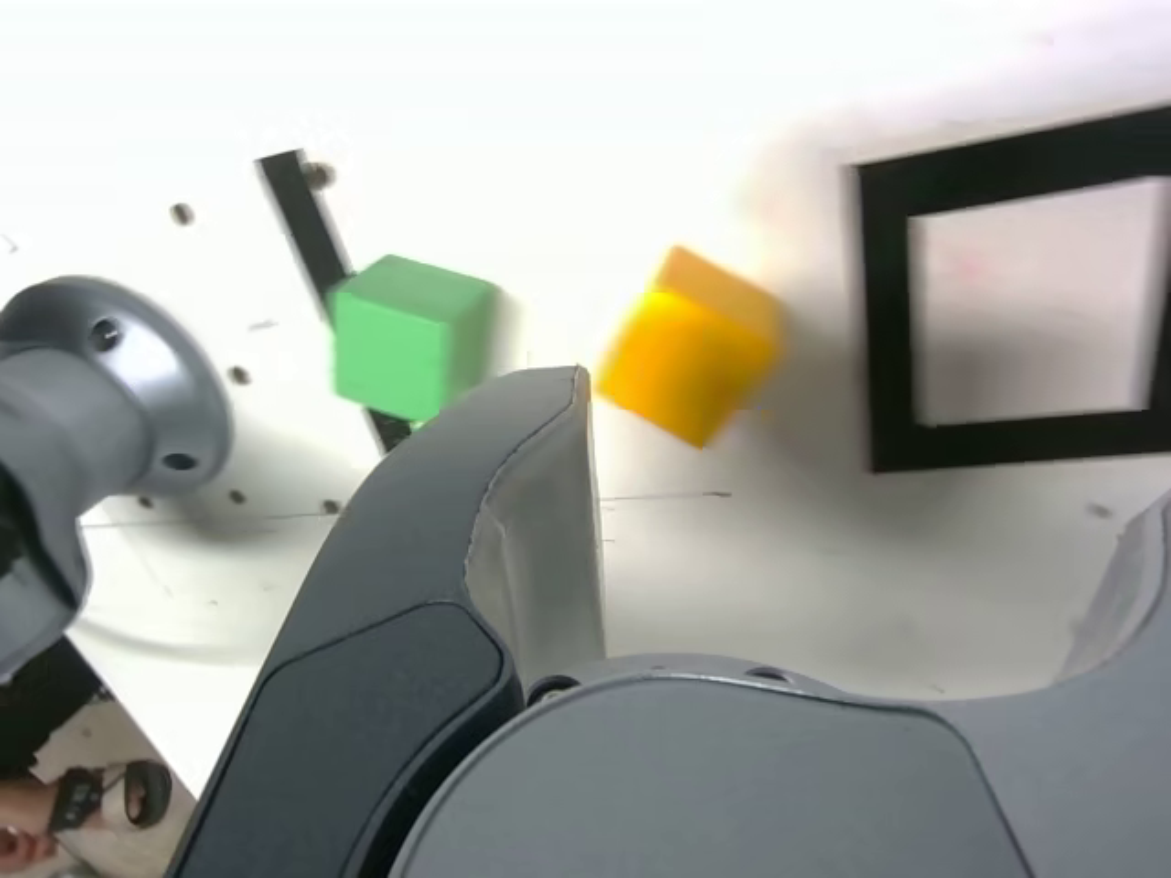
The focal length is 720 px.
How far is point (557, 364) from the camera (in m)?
0.259
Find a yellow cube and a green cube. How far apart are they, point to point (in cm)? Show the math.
Yellow cube: at (698, 346), depth ≈ 19.9 cm
Green cube: at (412, 321), depth ≈ 21.6 cm
Difference across the image ≈ 8.4 cm
Depth difference = 21.6 - 19.9 = 1.7 cm
Distance = √(difference across the image² + depth difference²) = √(8.4² + 1.7²) = 8.6 cm
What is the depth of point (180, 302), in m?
0.284
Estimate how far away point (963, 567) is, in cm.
26.4
